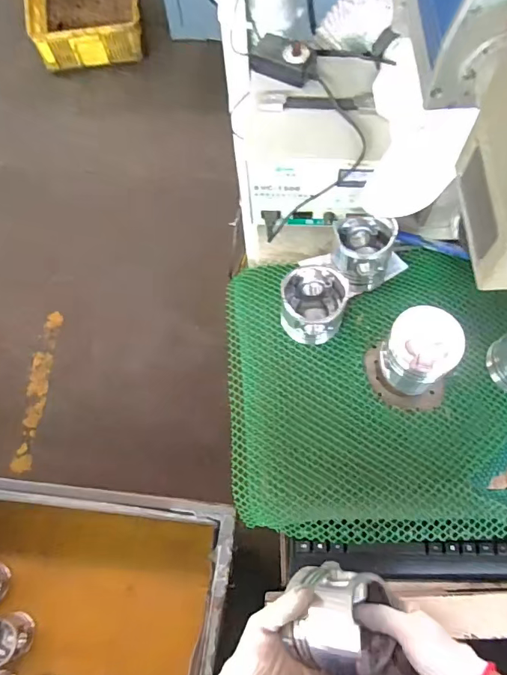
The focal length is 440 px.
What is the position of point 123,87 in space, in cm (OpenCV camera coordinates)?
(-51.4, -98.7, 194.0)

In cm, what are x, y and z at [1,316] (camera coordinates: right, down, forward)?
(-89.7, -6.1, 165.3)

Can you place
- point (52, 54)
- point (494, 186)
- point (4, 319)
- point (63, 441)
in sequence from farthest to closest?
1. point (52, 54)
2. point (4, 319)
3. point (63, 441)
4. point (494, 186)

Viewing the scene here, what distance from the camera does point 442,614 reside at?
55.6cm

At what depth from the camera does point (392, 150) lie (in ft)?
2.02

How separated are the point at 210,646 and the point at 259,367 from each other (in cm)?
39.6

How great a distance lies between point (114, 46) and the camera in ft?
6.23

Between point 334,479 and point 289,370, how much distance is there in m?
0.17

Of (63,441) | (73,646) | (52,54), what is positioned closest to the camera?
(73,646)

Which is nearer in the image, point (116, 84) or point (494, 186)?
point (494, 186)

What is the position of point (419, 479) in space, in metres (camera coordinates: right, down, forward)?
(0.222, 0.192, 0.566)

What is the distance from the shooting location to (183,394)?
5.463ft

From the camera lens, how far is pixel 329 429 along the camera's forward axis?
605mm

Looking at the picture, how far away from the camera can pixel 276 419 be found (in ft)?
2.02

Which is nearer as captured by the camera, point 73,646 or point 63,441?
point 73,646

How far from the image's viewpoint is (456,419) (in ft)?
1.95

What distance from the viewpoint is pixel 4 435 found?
1.60m

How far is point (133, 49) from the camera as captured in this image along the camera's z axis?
1910 mm

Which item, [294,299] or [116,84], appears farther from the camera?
[116,84]

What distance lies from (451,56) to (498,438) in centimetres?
45.3

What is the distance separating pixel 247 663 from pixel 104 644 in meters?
0.72

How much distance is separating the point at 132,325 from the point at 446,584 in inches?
53.22

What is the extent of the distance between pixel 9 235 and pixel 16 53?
2.323 ft
